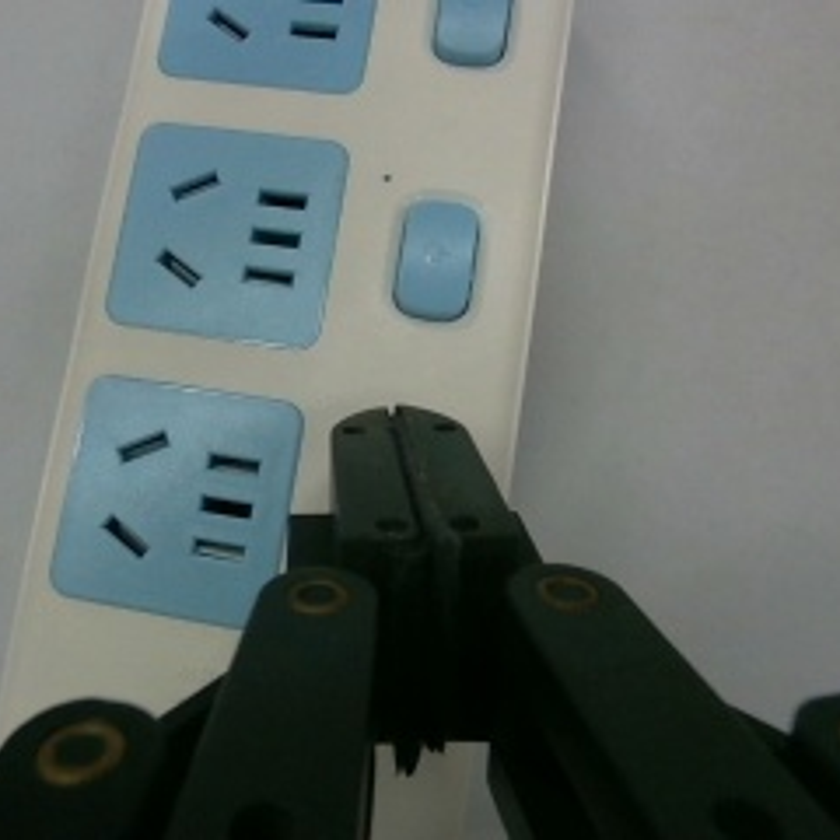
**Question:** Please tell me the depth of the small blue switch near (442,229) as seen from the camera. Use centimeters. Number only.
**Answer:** 11.6

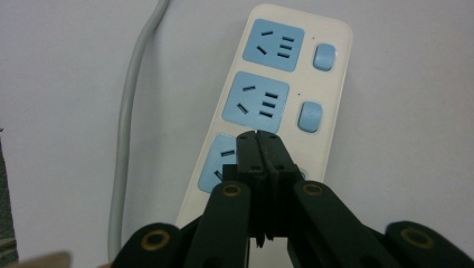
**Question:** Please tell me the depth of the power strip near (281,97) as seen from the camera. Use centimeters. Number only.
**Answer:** 14.8

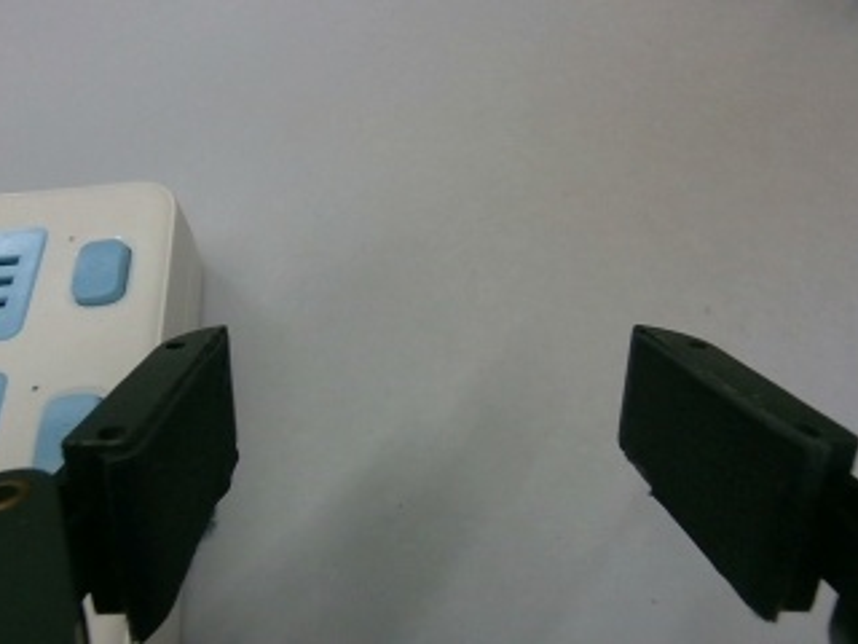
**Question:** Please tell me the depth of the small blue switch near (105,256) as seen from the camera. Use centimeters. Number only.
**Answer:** 14.0

